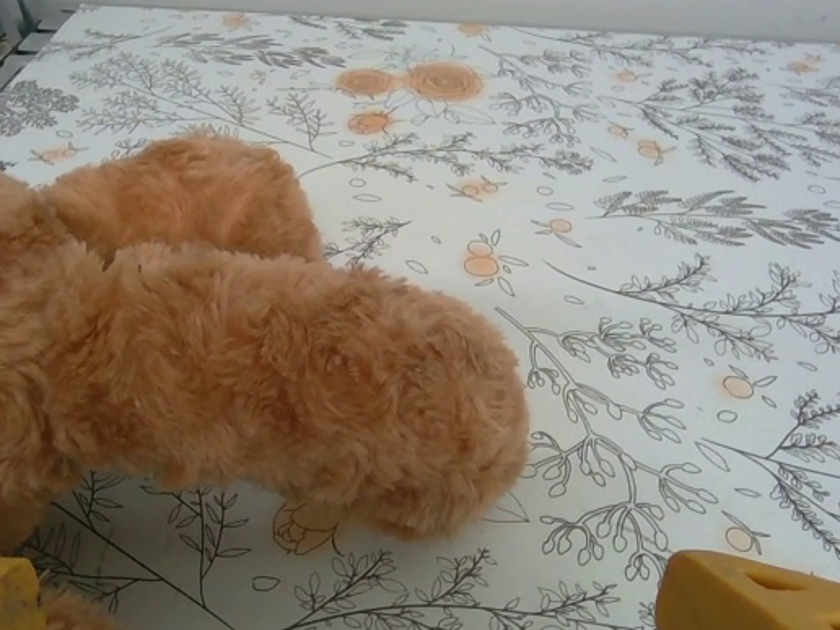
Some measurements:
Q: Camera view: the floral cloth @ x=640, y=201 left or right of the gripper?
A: right
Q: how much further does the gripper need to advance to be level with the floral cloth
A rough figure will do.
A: 20 cm
